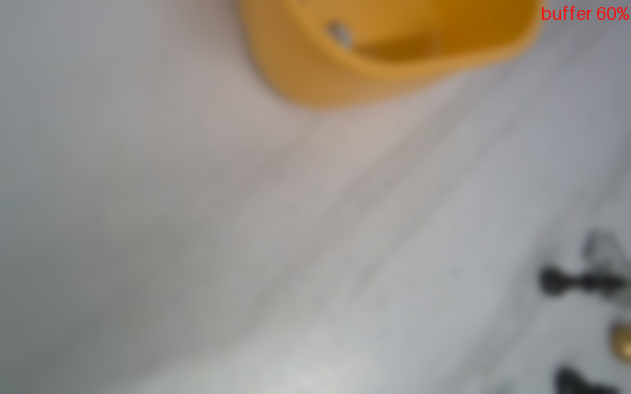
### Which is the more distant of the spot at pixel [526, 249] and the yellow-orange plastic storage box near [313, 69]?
the spot at pixel [526, 249]

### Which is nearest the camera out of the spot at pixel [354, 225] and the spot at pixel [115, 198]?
the spot at pixel [115, 198]

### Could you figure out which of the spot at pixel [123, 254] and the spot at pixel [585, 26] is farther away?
the spot at pixel [585, 26]

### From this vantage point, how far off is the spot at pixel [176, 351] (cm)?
15.6 centimeters

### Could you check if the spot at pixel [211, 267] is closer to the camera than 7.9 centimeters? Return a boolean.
false

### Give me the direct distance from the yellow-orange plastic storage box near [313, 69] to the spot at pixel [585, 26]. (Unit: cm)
31.9 centimeters

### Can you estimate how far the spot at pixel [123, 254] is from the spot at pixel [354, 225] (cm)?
12.7 centimeters

